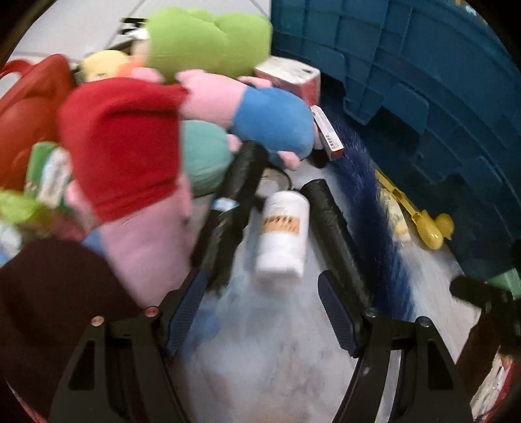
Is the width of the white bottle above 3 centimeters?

yes

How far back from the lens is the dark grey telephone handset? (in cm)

I can't see the dark grey telephone handset here.

